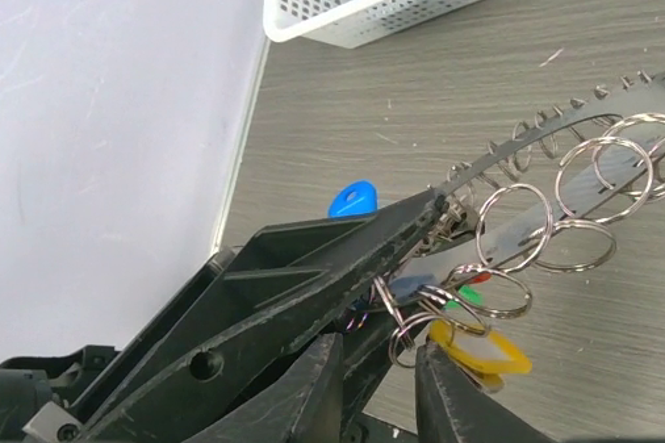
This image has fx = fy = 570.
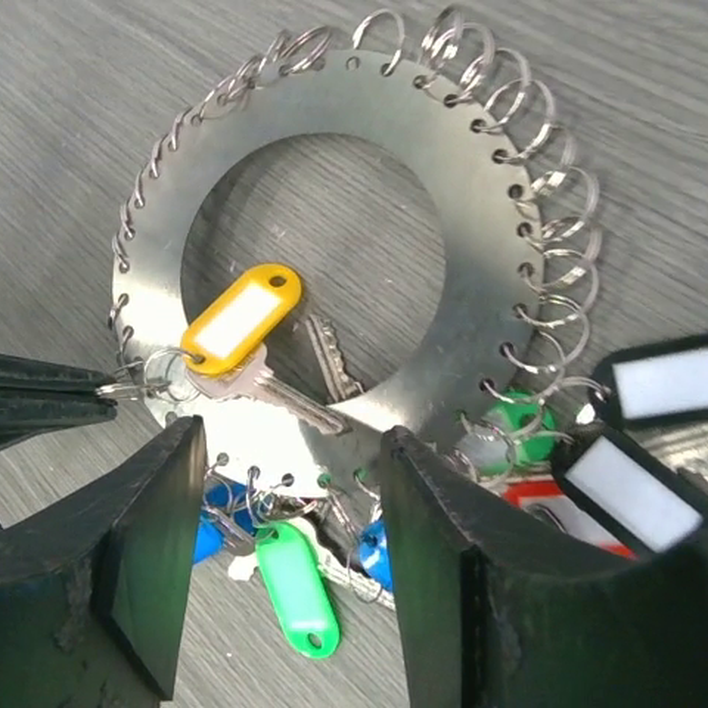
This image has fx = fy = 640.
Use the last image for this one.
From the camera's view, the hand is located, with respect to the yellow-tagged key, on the right.
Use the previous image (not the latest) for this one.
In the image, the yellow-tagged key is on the right.
